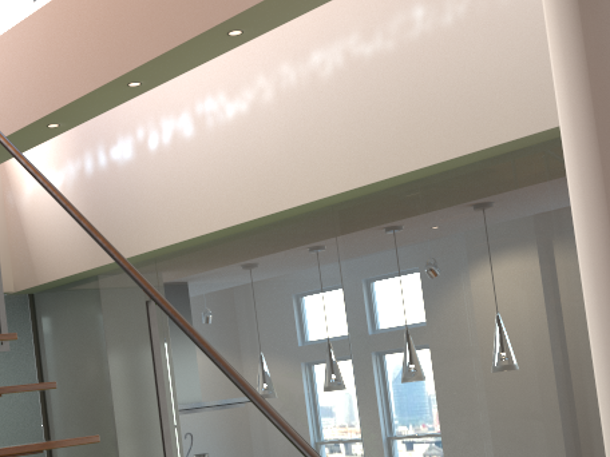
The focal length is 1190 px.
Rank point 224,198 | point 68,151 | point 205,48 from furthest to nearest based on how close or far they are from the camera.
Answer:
point 68,151, point 224,198, point 205,48

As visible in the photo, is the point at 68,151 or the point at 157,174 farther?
the point at 68,151

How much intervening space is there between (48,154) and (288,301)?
1.76m

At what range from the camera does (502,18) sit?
12.6 feet

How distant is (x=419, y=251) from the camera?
169 inches

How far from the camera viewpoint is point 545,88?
3.72 metres

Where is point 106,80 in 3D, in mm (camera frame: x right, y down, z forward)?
(-689, -510, 4127)

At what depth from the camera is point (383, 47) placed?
4.22 metres

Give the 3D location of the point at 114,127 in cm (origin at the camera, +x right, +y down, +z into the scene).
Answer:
(-88, -46, 546)

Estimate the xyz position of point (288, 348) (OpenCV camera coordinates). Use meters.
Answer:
(-0.07, 0.49, 4.80)

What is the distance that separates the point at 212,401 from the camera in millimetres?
5174

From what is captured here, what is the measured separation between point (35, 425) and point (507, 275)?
3.18 m

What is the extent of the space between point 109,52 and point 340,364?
1.47 metres

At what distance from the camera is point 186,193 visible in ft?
16.6

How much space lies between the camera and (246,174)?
15.6 ft

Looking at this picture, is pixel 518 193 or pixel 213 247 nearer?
pixel 518 193

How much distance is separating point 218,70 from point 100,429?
6.62ft

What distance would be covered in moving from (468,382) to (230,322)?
131cm

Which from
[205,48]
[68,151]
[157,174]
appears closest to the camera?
[205,48]

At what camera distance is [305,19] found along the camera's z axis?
4.50 m

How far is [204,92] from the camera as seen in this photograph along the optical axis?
16.3ft

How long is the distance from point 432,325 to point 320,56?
1.07 meters

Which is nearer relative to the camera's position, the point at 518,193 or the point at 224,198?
the point at 518,193
